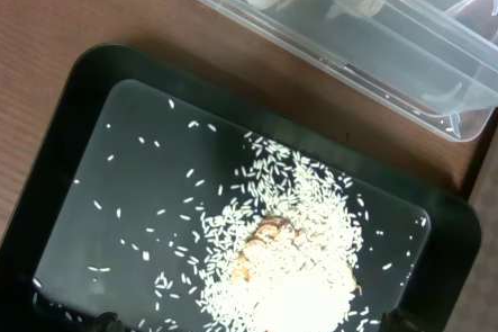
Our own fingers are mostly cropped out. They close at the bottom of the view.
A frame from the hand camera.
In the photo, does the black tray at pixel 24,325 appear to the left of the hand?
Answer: Yes.
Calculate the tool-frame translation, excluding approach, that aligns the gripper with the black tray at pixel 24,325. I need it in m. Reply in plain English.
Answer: Shift 0.144m to the left and 0.102m down.
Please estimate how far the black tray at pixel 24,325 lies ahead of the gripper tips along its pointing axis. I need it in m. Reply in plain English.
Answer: It's 0.102m.
